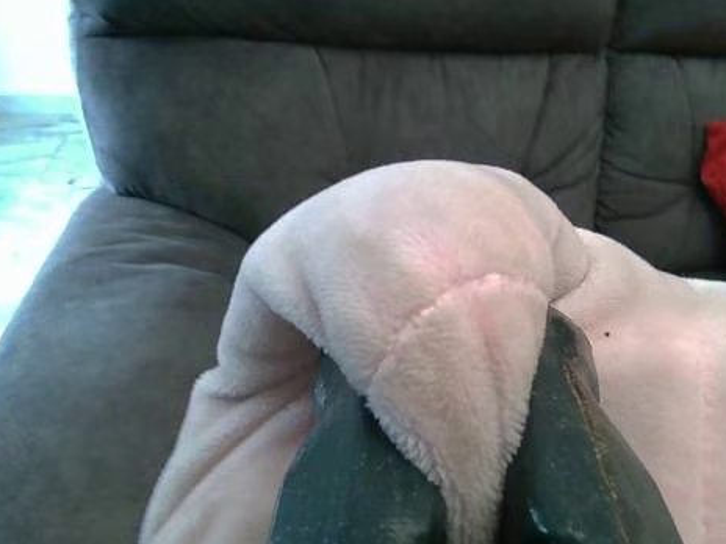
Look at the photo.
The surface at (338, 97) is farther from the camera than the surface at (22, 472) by 385 millimetres.
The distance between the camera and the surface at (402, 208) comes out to 72 millimetres.
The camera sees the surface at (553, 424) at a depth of 59 millimetres.
